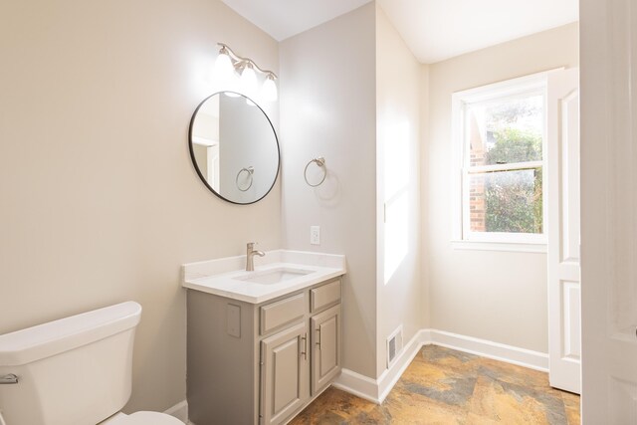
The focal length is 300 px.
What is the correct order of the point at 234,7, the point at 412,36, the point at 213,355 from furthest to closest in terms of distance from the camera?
1. the point at 412,36
2. the point at 234,7
3. the point at 213,355

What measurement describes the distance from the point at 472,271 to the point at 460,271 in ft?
0.32

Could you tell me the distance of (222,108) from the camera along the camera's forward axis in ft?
6.53

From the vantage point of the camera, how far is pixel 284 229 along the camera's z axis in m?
2.43

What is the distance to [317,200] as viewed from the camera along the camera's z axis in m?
2.25

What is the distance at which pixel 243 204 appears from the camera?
2.13 m

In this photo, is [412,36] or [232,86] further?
[412,36]

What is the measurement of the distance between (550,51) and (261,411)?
125 inches

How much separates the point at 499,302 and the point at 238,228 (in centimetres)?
222

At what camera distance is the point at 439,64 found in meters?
2.85

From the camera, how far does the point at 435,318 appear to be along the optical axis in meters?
2.86

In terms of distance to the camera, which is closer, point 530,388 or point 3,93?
point 3,93

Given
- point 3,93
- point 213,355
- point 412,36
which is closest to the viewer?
point 3,93

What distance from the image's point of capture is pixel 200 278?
1830 millimetres

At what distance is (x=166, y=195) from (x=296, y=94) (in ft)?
4.12

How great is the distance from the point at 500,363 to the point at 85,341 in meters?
2.79

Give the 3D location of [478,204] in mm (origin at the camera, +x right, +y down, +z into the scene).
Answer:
(1444, -72, 2746)

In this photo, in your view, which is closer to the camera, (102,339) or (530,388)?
(102,339)

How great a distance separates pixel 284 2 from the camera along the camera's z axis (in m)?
2.01

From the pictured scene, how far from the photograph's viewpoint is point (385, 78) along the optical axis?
7.06 feet

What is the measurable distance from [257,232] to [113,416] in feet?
4.18

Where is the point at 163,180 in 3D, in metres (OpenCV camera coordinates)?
(-0.86, -0.18, 1.69)

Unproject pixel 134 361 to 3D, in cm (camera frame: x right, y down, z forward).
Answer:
(-94, 77, 156)
